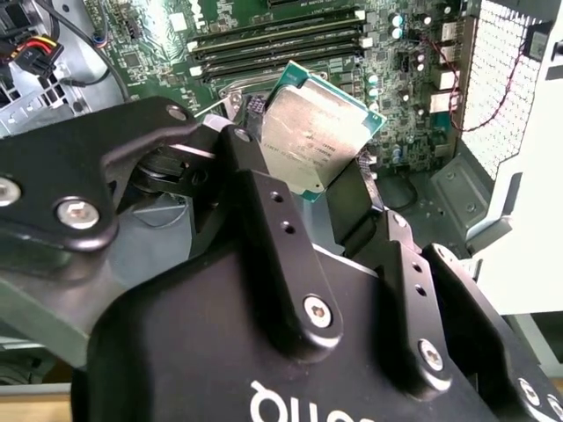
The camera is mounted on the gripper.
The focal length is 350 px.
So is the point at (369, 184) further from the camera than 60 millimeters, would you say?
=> Yes.
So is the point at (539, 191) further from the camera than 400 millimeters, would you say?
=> No.
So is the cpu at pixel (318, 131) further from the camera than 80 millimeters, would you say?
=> Yes.
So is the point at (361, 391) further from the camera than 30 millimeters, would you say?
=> Yes.
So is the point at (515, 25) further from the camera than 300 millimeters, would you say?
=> No.
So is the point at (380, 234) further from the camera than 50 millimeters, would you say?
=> Yes.
